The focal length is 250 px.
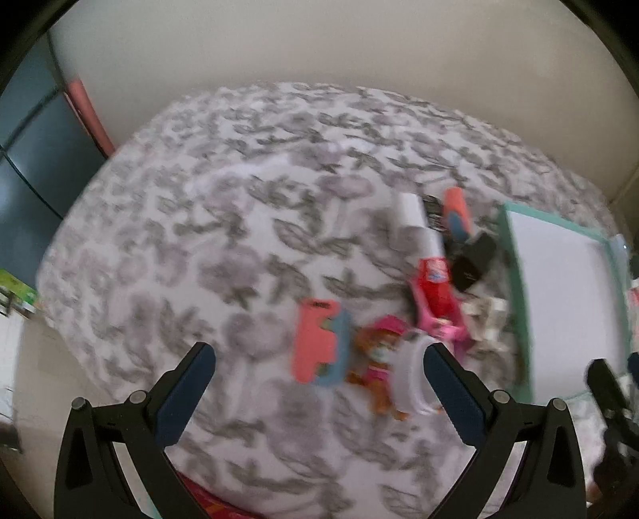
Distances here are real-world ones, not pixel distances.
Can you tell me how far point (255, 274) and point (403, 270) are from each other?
145mm

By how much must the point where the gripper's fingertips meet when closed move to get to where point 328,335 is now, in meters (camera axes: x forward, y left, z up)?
(0.057, -0.008, -0.012)

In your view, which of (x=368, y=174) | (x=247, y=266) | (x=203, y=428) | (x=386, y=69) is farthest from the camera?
(x=386, y=69)

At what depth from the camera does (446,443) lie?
0.151 m

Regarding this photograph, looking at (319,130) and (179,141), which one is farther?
(179,141)

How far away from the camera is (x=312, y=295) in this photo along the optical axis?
0.733 ft

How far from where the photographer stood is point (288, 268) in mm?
238

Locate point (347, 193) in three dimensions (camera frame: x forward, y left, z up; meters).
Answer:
(0.275, -0.034, 0.095)

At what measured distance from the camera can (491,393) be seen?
6.3 centimetres

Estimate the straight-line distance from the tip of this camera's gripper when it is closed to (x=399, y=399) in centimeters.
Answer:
7.1

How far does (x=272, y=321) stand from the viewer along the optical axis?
0.708ft

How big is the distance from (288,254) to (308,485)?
219 mm

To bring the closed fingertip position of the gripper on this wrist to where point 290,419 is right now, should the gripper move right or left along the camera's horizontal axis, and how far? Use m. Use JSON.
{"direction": "left", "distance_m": 0.022}

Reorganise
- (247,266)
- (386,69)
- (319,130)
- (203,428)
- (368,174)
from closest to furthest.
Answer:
(203,428)
(247,266)
(368,174)
(319,130)
(386,69)

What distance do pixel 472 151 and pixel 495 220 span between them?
0.473 feet

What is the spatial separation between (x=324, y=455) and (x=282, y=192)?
280 mm

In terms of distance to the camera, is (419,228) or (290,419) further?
(419,228)

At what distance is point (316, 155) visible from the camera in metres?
0.308

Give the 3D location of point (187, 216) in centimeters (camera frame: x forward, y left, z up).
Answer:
(28.6, 17.3, 7.7)

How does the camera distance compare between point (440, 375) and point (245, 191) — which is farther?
point (245, 191)

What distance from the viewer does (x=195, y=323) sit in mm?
220

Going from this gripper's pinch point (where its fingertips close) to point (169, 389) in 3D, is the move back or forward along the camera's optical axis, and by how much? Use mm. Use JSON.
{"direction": "back", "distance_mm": 63}

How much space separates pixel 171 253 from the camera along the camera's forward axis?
261mm

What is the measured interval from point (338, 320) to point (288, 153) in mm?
242

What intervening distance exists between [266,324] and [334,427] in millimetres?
108

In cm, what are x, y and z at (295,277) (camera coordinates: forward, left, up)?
(23.3, 2.2, -0.3)

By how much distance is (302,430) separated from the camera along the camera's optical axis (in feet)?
0.561
